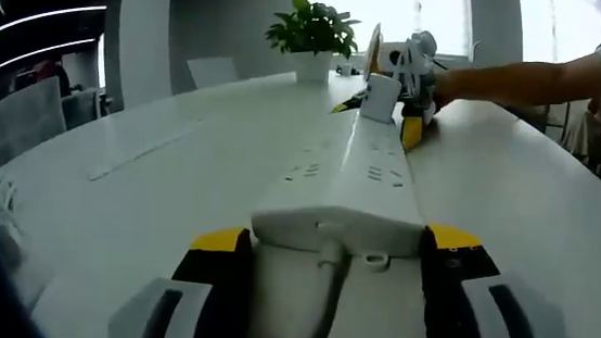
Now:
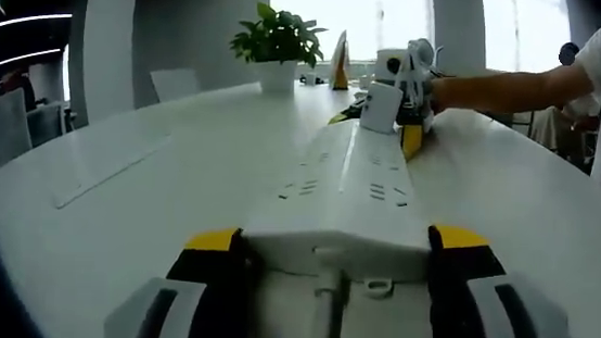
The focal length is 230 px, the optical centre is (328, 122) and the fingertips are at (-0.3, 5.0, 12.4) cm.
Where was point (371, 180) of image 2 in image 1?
[369, 164]
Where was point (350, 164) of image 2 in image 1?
[351, 149]
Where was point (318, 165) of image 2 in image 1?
[322, 151]
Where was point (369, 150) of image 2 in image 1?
[369, 137]
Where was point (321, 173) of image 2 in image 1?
[324, 157]
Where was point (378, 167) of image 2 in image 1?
[376, 152]
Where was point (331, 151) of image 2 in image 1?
[334, 138]
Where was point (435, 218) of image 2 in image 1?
[431, 215]
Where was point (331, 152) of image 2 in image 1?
[334, 139]
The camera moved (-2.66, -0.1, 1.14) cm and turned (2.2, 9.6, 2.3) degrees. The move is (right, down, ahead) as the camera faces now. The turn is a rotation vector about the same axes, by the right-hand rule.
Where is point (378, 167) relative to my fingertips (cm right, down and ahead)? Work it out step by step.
Match in image 1: (376, 152)
Lens distortion: small
With the camera's turn undone = (376, 152) rotated by (-2.2, -9.6, -2.3) degrees = (338, 159)
Parallax in x = 338 - 378 = -40 px
Pixels from centre = 338 - 328 = 10 px
Depth = (focal length * move right - pixels from centre * move ahead) / parallax = (230 * (-2.66) - 10 * 1.14) / (-40) = (-611.8 - 11.4) / (-40) = -623.2 / (-40) = 15.6 cm
Right of the camera ~ 3.5 cm
Down from the camera ~ 3.2 cm
Offset = (right, down, depth) - fingertips = (3.5, 3.2, 15.6) - (-0.3, 5.0, 12.4) = (3.8, -1.8, 3.2) cm
Would closing now pinch that exact spot? no
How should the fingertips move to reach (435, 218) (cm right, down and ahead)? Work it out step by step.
Match in image 1: (431, 215)
Lens distortion: too large to triangulate
Depth by eye ~ 13.2 cm
Right of the camera ~ 7.1 cm
Down from the camera ~ 6.4 cm
Offset = (right, down, depth) - fingertips = (7.1, 6.4, 13.2) - (-0.3, 5.0, 12.4) = (7.4, 1.4, 0.8) cm
Would closing now pinch that exact spot? no
